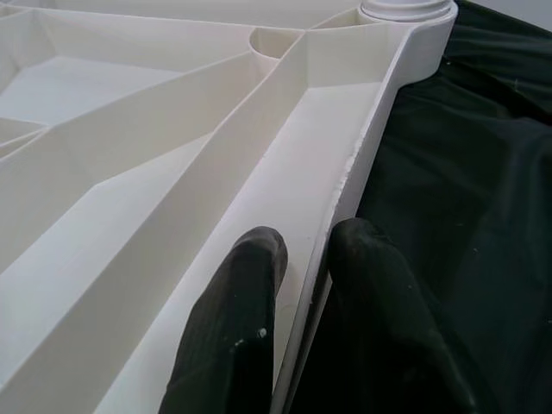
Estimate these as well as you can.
[request] What is the true 3D distance from the spot at (537, 294) to the spot at (385, 168) in inches?
[reply] 2.7
[request] Can you estimate how far the spot at (285, 196) is from the spot at (188, 278) in inches?
[reply] 2.0
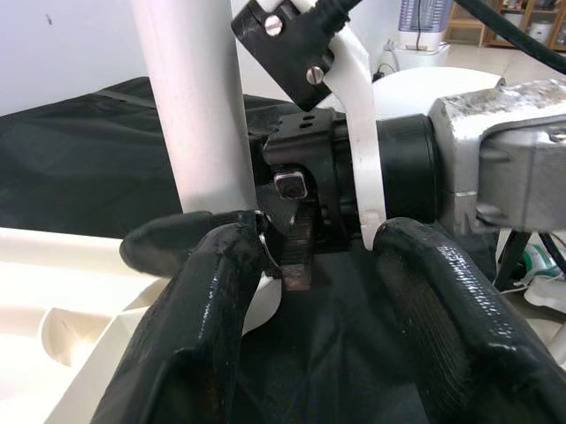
[request] What is the true 3D distance from the spot at (537, 193) to the spot at (228, 30) in inches?
[reply] 4.9
[request] Can you estimate how far the spot at (99, 106) is from the spot at (213, 68) in inches?
[reply] 15.3
